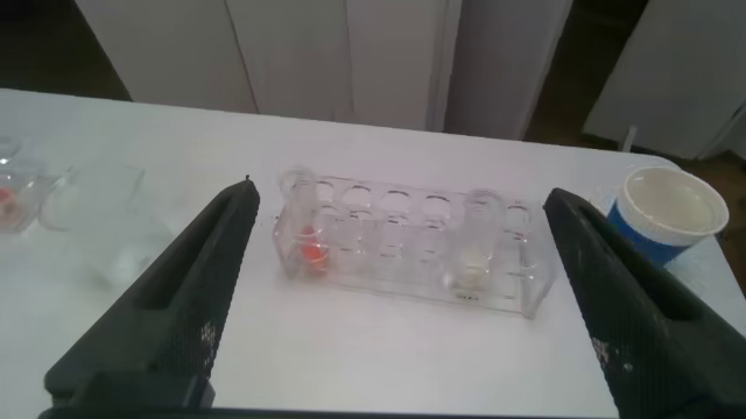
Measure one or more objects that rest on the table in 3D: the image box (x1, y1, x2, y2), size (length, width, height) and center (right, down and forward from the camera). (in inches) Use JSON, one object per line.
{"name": "clear plastic tube rack", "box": [274, 168, 556, 318], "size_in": [9.5, 3.0, 3.4], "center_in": [1.4, 1.0, 13.7]}
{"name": "clear glass beaker", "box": [40, 164, 174, 284], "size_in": [7.8, 4.2, 1.6], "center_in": [-11.1, -0.1, 16.0]}

